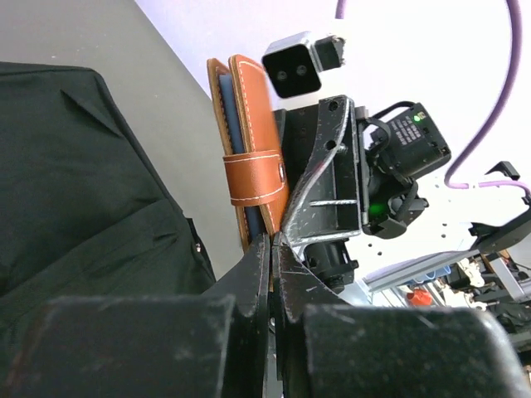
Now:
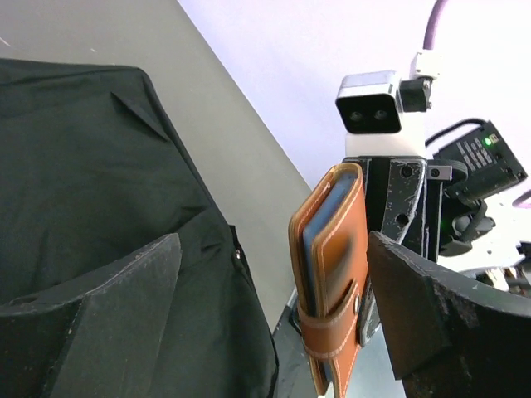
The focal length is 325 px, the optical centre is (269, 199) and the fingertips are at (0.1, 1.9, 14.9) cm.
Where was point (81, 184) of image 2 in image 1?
[26, 174]
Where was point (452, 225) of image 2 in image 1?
[388, 205]
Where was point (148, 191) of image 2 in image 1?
[98, 183]
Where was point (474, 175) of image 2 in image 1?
[405, 149]
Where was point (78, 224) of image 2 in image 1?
[22, 211]
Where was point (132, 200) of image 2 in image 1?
[81, 190]
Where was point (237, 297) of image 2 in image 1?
[196, 288]
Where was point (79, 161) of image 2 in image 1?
[24, 153]
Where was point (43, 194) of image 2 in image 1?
out of view
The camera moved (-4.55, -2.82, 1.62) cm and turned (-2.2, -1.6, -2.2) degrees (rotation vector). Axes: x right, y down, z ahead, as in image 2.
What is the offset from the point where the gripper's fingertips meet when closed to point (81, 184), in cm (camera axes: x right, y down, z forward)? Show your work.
Match in image 1: (26, 174)
Lens distortion: small
Without the rotation = (26, 174) rotated by (2.2, 1.6, 2.2) degrees = (40, 153)
Disparity in x = 40 - 81 = -41 px
Pixels from centre = 40 - 269 = -229 px
Depth = (focal length × move right - pixels from centre × move ahead) / disparity = (325 × (-4.55) - (-229) × 1.62) / (-41) = (-1478.75 - (-370.98)) / (-41) = -1107.77 / (-41) = 27.0 cm
Right of the camera ≈ -15.8 cm
Down from the camera ≈ -1.3 cm
Offset = (right, down, depth) - fingertips = (-15.8, -1.3, 27.0) - (0.1, 1.9, 14.9) = (-15.9, -3.2, 12.1) cm
Is that point where the fingertips would close? no
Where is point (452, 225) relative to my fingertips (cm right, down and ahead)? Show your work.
Match in image 1: (388, 205)
Lens distortion: small
Without the rotation = (388, 205) rotated by (2.2, 1.6, 2.2) degrees = (398, 197)
Disparity in x = 398 - 452 = -54 px
Pixels from centre = 398 - 269 = 129 px
Depth = (focal length × move right - pixels from centre × move ahead) / disparity = (325 × (-4.55) - 129 × 1.62) / (-54) = (-1478.75 - 208.98) / (-54) = -1687.73 / (-54) = 31.3 cm
Right of the camera ≈ 17.8 cm
Down from the camera ≈ 2.6 cm
Offset = (right, down, depth) - fingertips = (17.8, 2.6, 31.3) - (0.1, 1.9, 14.9) = (17.7, 0.7, 16.4) cm
Is that point where the fingertips would close? no
